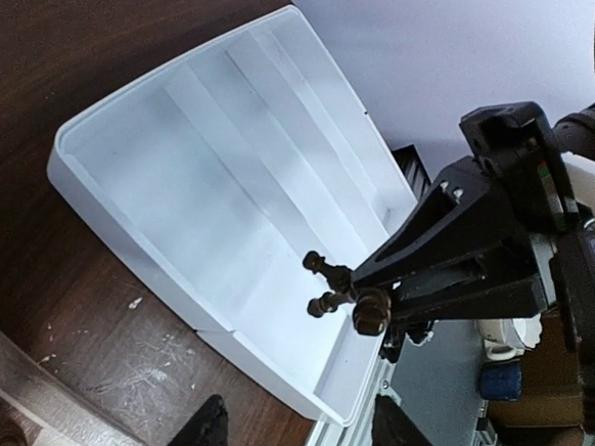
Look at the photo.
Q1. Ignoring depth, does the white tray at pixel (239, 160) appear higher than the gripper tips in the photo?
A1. yes

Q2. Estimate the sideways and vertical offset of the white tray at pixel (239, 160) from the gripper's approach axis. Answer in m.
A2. left 0.043 meters and up 0.037 meters

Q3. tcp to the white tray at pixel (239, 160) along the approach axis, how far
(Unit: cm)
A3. about 17.1 centimeters

